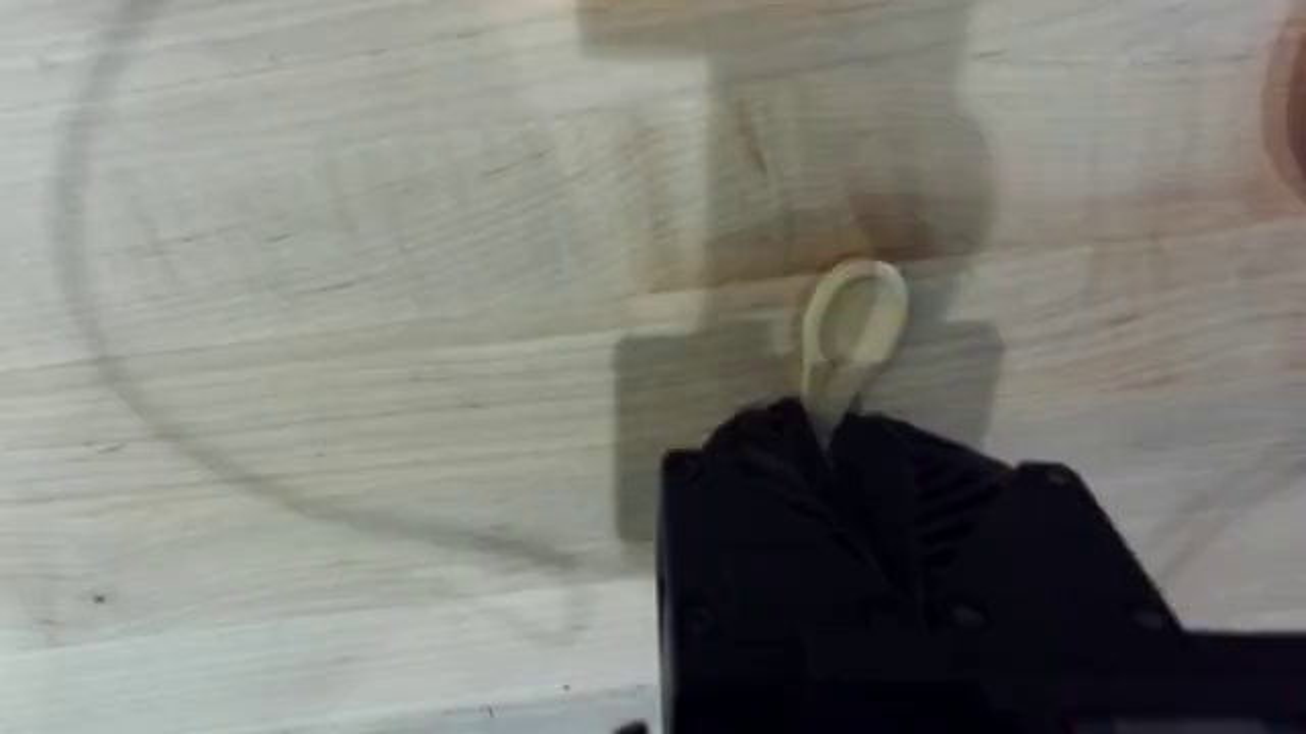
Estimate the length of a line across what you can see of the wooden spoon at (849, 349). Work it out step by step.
Physical size ~ 2.4 cm
Endpoints: (798, 322), (881, 366)
Size in pixels = sqrt((881 - 798)**2 + (366 - 322)**2) = 94 px
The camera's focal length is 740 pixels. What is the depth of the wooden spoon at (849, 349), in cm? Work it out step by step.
Depth = focal length * physical size / size in pixels = 740 * 2.4 / 94 = 18.9 cm
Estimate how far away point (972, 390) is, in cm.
20.9
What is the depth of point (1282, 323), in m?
0.204
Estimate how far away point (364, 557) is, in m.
0.224
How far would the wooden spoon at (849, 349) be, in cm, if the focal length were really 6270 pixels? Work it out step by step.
Depth = focal length * physical size / size in pixels = 6270 * 2.4 / 94 = 160.1 cm
